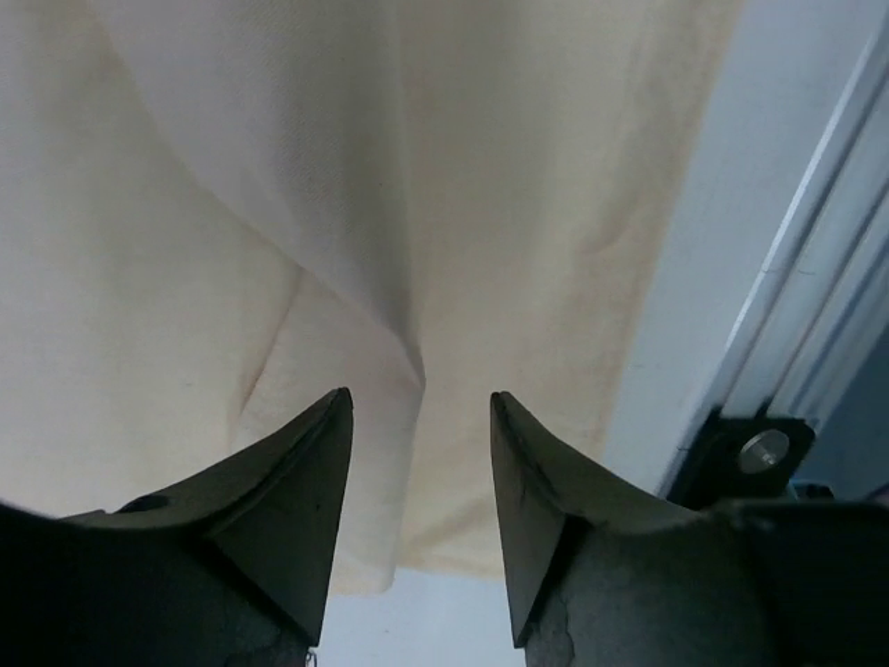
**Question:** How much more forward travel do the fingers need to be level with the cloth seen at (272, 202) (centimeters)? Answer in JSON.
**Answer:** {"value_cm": 7}

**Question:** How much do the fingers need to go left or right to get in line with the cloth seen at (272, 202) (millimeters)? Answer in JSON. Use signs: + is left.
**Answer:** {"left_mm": 52}

